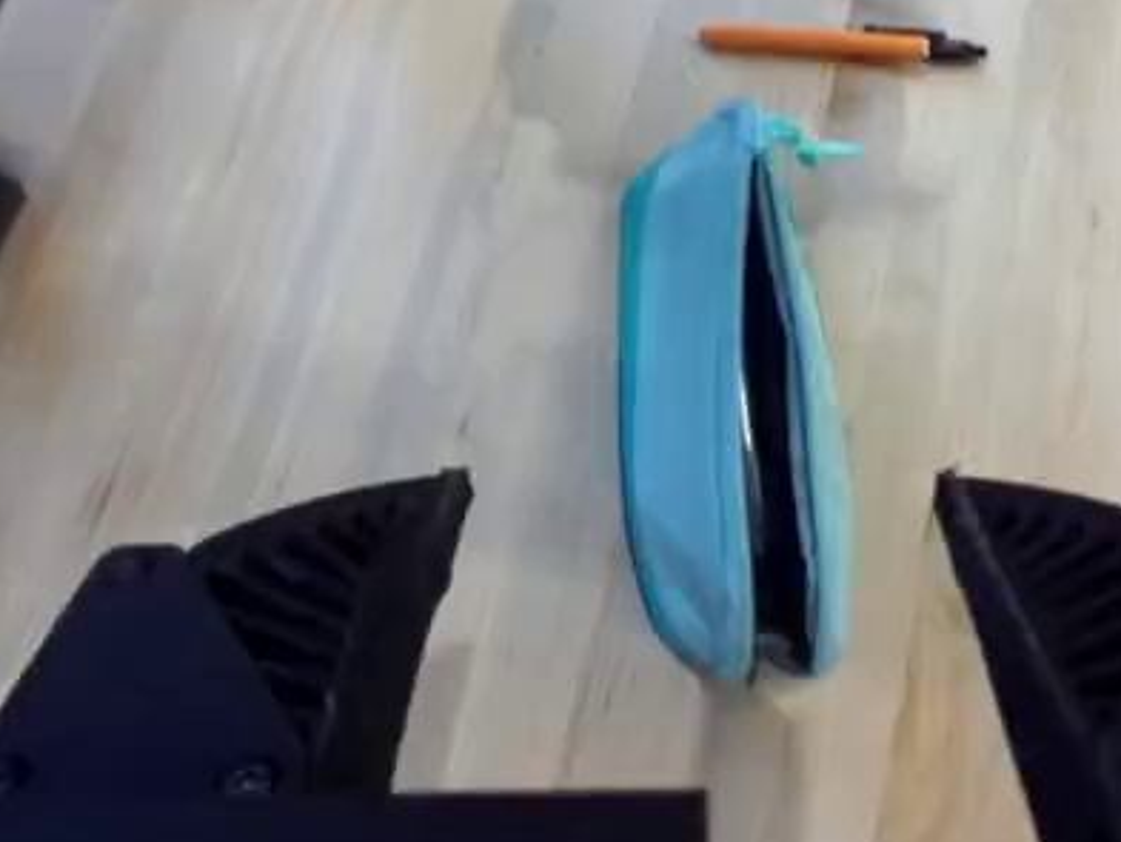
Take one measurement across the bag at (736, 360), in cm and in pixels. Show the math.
True size ≈ 22.3 cm
Edge pixels: (734, 680), (738, 104)
Size in pixels = √((738 − 734)² + (680 − 104)²) = 576 px
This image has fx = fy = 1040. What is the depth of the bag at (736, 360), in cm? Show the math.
Distance from the camera = focal length × true size / size in pixels = 1040 × 22.3 / 576 = 40.3 cm
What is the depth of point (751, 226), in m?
0.390
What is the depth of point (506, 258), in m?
0.460
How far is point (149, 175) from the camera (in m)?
0.439
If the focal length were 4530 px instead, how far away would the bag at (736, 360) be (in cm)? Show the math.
Distance from the camera = focal length × true size / size in pixels = 4530 × 22.3 / 576 = 175.4 cm
